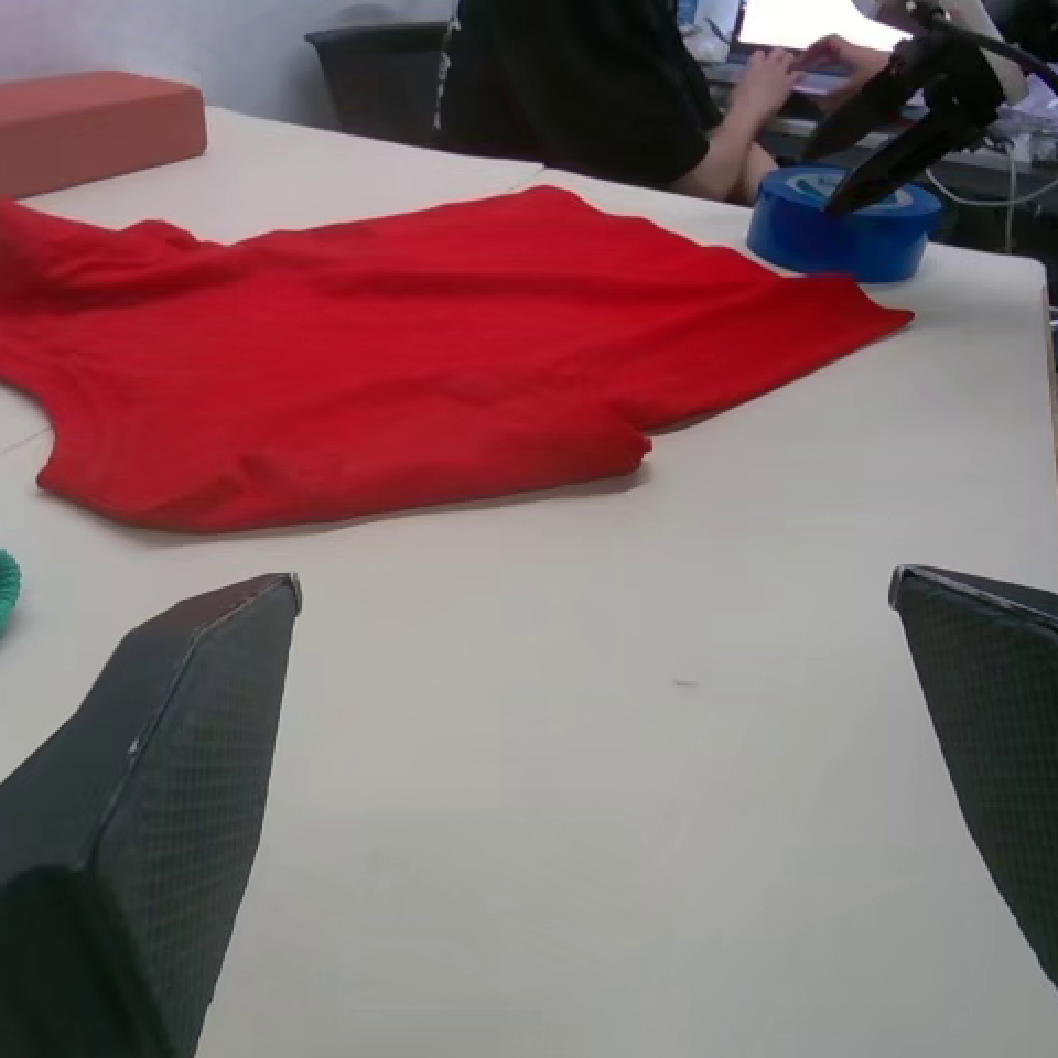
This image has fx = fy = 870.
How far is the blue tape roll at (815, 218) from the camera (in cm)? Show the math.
Physical size ≈ 11.1 cm
Opposite edges: (756, 204), (925, 245)
Size in pixels = √((925 - 756)² + (245 - 204)²) = 174 px
Distance = focal length × physical size / size in pixels = 870 × 11.1 / 174 = 55.5 cm
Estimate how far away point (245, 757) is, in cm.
8.1
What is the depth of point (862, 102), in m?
0.497
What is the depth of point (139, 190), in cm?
65.8
